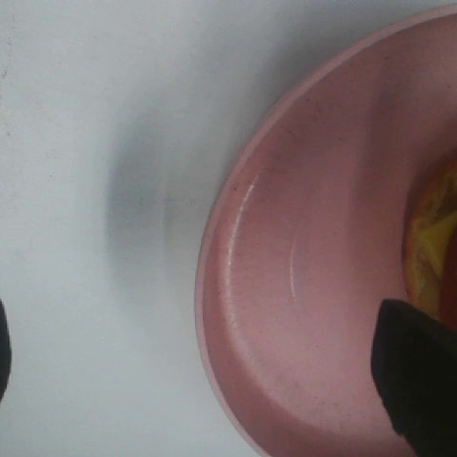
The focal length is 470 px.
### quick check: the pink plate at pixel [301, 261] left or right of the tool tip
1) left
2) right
2)

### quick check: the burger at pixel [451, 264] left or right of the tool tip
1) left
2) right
2)

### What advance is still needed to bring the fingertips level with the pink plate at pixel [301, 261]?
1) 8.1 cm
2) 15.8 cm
1)

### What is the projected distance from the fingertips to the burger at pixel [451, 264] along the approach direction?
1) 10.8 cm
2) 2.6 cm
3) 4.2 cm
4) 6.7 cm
3)

